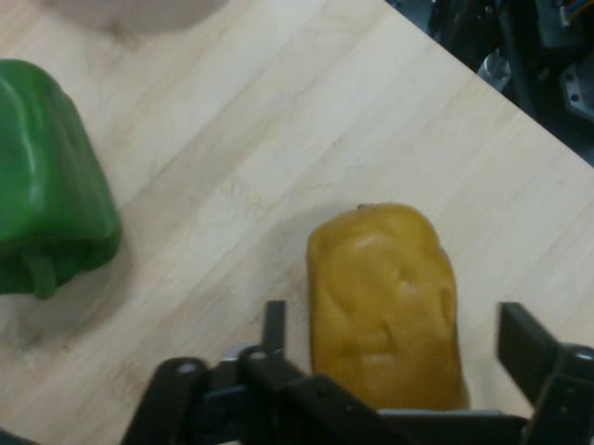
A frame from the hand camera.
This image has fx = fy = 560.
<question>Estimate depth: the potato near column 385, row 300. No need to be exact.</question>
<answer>0.18 meters.</answer>
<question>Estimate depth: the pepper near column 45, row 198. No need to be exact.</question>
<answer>0.19 meters.</answer>
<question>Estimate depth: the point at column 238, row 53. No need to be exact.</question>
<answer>0.26 meters.</answer>
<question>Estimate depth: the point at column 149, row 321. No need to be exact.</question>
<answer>0.24 meters.</answer>
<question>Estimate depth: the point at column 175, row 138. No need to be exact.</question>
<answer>0.26 meters.</answer>
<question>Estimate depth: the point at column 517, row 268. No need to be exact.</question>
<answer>0.24 meters.</answer>
